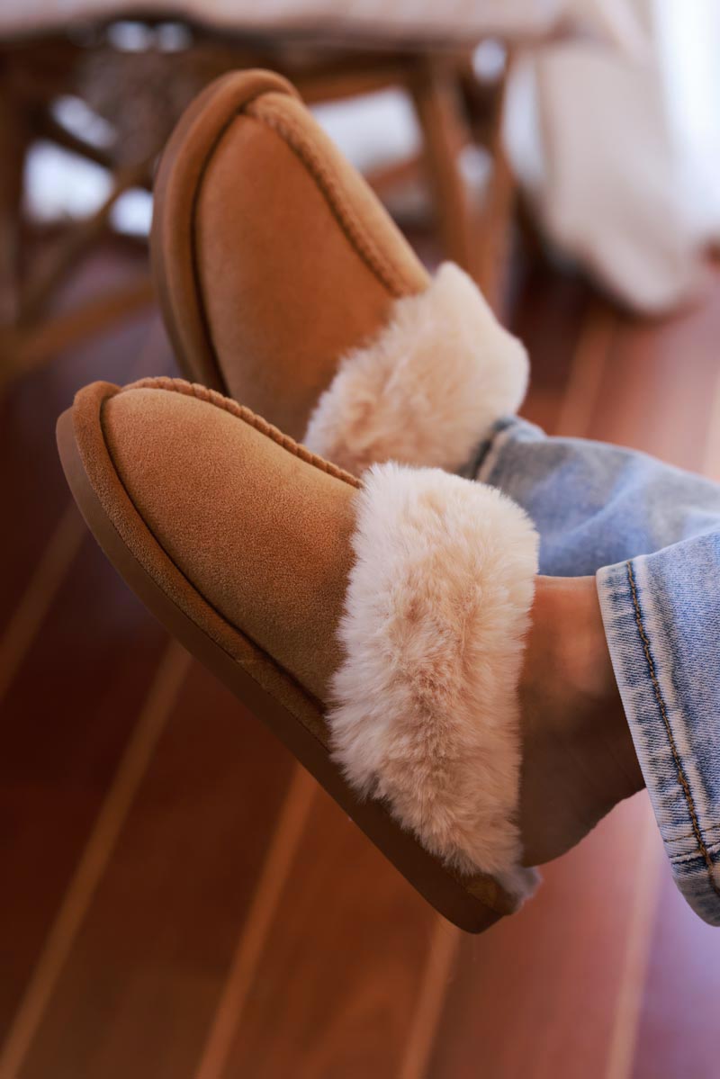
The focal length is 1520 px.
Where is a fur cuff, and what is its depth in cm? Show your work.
Location: (438, 665)
Opposite edges: (426, 471), (454, 868)
Apparent size = sqrt((454 - 426)^2 + (868 - 471)^2) = 398 px
True size: about 14.0 cm
Depth = focal length * true size / apparent size = 1520 * 14.0 / 398 = 53.5 cm
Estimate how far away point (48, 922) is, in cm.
76.4
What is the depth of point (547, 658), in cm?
54.5
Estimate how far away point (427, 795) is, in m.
0.535
